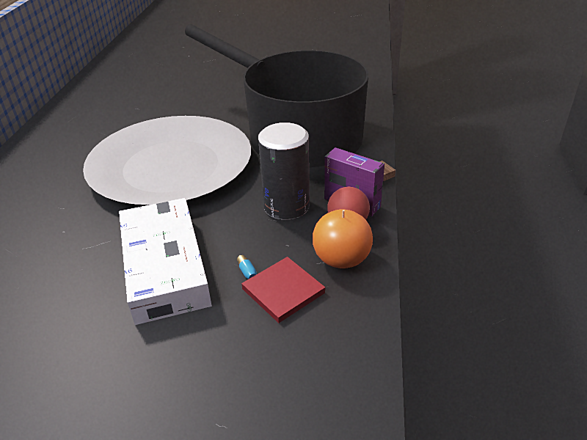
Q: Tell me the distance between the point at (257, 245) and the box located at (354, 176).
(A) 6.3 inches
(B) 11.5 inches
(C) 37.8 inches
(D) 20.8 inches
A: A
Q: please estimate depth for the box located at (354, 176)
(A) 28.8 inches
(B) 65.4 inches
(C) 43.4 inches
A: A
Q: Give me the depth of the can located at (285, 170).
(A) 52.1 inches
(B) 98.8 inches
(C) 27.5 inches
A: C
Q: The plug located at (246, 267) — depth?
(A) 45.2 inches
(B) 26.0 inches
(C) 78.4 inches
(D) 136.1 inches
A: B
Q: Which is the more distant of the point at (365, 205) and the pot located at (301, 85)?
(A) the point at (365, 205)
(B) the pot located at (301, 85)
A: B
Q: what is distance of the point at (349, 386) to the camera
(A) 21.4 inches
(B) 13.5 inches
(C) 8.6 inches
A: A
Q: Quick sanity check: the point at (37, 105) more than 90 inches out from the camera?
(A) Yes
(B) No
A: B
